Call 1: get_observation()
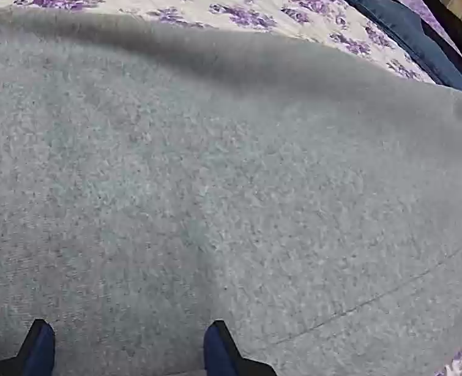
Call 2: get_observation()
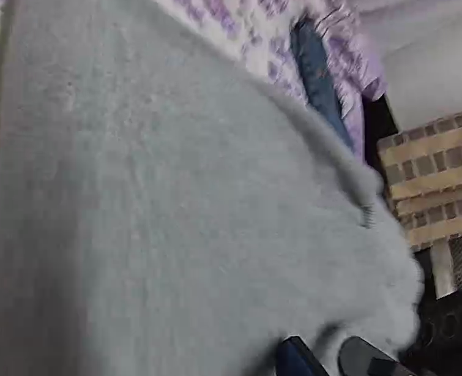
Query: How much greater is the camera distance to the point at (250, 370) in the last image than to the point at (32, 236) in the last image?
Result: 3.0 cm.
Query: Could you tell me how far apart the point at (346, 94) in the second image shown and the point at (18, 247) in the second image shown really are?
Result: 89.8 cm.
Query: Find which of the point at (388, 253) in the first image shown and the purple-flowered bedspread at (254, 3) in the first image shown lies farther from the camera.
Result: The purple-flowered bedspread at (254, 3) in the first image shown.
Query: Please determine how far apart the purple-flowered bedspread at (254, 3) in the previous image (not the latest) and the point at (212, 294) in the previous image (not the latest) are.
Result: 32.7 cm.
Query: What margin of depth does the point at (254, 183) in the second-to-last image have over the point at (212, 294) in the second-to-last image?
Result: 4.0 cm.
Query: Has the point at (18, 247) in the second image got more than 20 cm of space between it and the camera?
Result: No.
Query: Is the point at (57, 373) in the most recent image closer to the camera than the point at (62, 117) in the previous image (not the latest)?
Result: Yes.
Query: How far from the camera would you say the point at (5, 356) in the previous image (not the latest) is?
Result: 8.3 cm.
